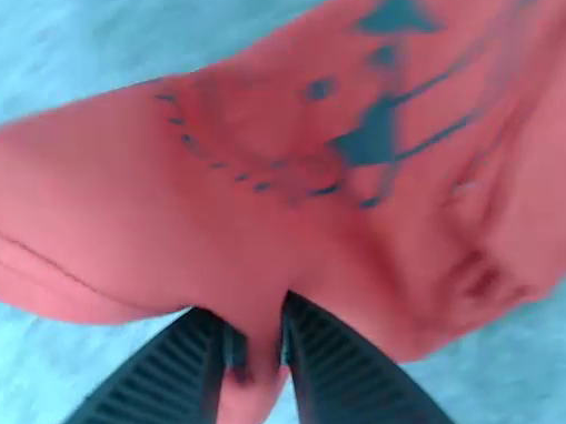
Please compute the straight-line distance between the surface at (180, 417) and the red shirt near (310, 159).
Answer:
11.7 centimeters
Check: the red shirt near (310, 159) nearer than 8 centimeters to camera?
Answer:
no
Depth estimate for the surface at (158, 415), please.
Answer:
8.6 centimeters
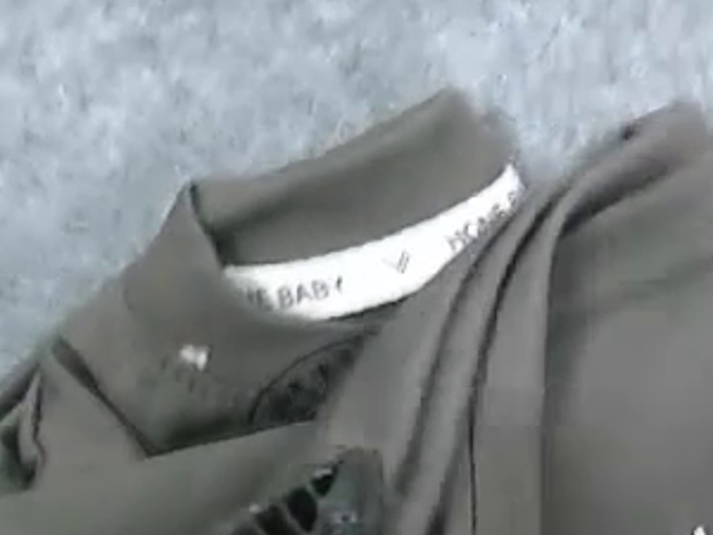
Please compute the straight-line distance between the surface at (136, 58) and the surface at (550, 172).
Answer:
8.1 centimeters
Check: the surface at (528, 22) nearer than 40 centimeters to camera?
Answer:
yes
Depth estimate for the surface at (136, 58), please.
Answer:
20.5 centimeters
